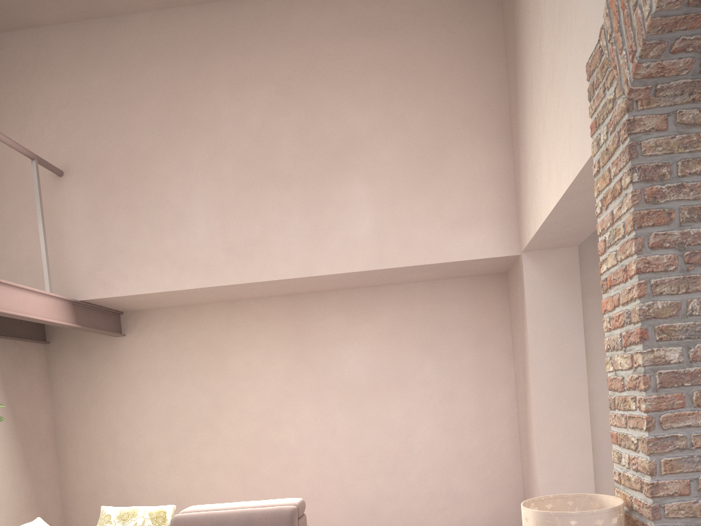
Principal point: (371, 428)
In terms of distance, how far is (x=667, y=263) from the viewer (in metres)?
2.12

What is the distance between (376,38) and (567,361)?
2673 millimetres

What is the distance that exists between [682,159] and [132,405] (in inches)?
182

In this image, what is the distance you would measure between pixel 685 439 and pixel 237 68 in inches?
161

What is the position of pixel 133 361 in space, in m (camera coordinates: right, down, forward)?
(-2.06, -0.59, 5.39)

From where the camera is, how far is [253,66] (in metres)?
4.49

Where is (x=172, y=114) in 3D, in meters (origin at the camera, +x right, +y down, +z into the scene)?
(-1.46, -2.31, 4.56)

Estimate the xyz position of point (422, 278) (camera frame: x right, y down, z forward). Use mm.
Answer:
(408, -1214, 5007)

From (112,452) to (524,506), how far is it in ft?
13.5

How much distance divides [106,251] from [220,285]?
907 mm

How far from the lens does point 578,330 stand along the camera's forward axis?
4343 mm

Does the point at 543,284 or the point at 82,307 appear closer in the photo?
the point at 543,284

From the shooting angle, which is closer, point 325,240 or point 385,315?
point 325,240

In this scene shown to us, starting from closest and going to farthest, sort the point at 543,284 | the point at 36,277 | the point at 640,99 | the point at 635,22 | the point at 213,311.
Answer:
1. the point at 635,22
2. the point at 640,99
3. the point at 543,284
4. the point at 36,277
5. the point at 213,311

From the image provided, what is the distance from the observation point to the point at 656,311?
2136 millimetres

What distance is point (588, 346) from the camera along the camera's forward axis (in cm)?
442

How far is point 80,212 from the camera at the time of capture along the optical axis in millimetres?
4655

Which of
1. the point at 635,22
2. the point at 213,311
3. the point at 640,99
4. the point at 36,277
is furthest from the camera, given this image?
the point at 213,311

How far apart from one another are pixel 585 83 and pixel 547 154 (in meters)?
0.78

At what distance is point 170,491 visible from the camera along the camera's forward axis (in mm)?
5433

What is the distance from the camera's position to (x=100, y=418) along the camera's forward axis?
5443mm

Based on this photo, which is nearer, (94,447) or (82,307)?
(82,307)

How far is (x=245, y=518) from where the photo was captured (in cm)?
379
